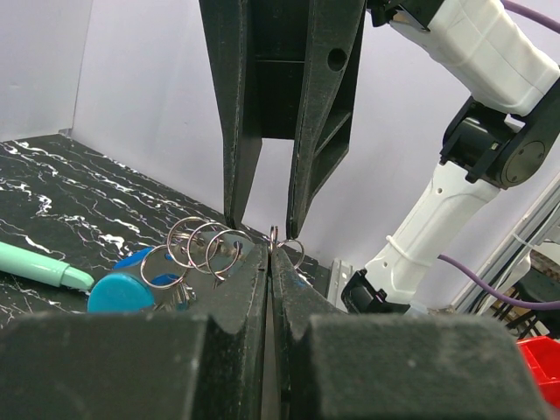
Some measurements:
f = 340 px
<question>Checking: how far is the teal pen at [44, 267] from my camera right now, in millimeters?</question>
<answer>It's about 431 mm away.</answer>
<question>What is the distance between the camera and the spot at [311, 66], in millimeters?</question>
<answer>149 mm.</answer>
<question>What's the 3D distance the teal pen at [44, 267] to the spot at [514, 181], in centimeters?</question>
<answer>Best guess: 57.9 cm.</answer>
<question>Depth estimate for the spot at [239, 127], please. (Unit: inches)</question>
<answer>Roughly 6.2 in.</answer>
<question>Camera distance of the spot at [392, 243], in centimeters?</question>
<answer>Roughly 46.5 cm.</answer>
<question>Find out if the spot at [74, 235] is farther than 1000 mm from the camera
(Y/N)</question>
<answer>N</answer>
